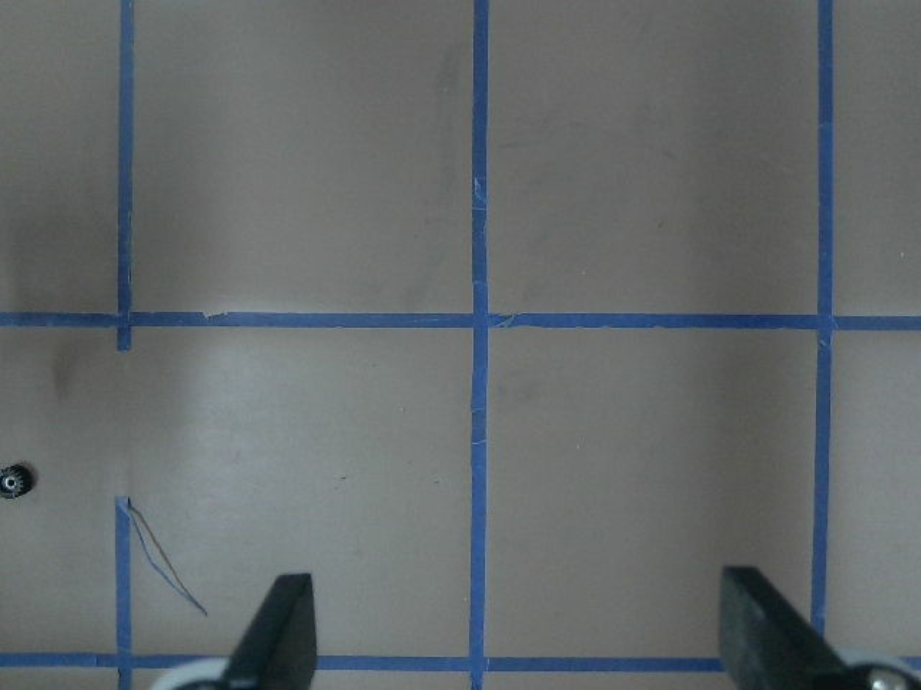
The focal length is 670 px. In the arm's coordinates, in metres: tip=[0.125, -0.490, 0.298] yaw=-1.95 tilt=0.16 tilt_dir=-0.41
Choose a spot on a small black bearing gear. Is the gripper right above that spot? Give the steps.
Small black bearing gear: pixel (17, 482)
Going straight down, the gripper lands at: (481, 449)
Gap right in the picture: about -0.319 m
Gap up in the picture: about -0.014 m
Picture right, in the arm's axes = (cos(yaw), sin(yaw)) = (cos(-1.95), sin(-1.95)) = (-0.370, -0.929)
Picture up, in the arm's axes = (-sin(yaw), cos(yaw)) = (0.929, -0.370)
Move = gap right * picture right + gap up * picture up = -0.319 * (-0.370, -0.929) + (-0.014) * (0.929, -0.370) = (0.105, 0.302) m
Target = tip + move = (0.125, -0.490) + (0.105, 0.302) = (0.230, -0.188) m
Length of the move = sqrt(0.105^2 + 0.302^2) = 0.320 m
Lined up (within 0.02 m)? 0.320 >= 0.02, so no
